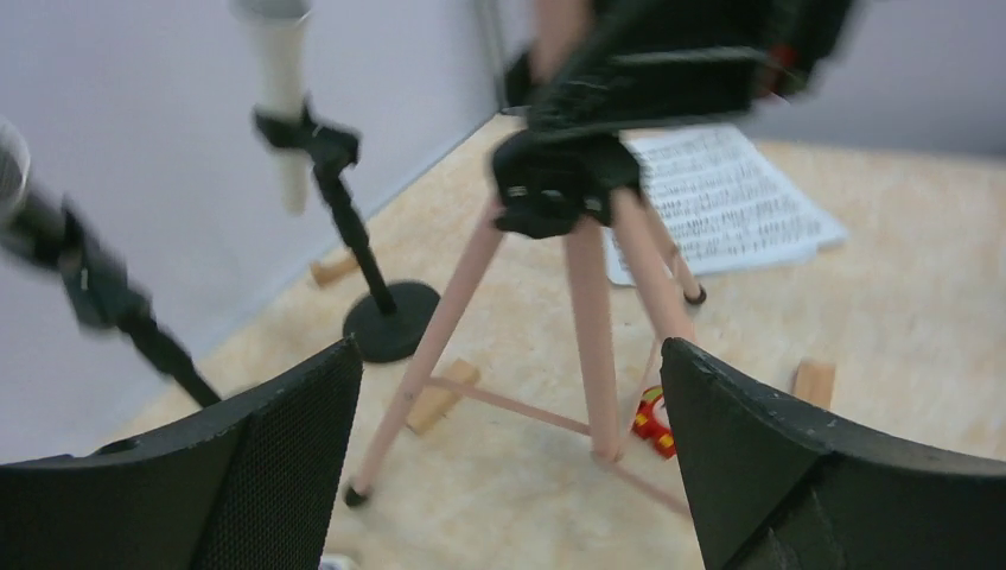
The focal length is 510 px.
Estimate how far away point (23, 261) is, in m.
0.28
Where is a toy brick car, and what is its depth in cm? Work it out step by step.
Pixel: (651, 428)
Edge pixels: (643, 394), (657, 453)
Size in the image = √((657 − 643)² + (453 − 394)²) = 61 px
Physical size ≈ 4.5 cm
Depth = focal length × physical size / size in the image = 510 × 4.5 / 61 = 37.6 cm
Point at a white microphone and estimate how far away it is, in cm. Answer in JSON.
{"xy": [278, 29], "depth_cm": 31.8}
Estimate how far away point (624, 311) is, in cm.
50.0
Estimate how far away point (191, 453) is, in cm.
7.1
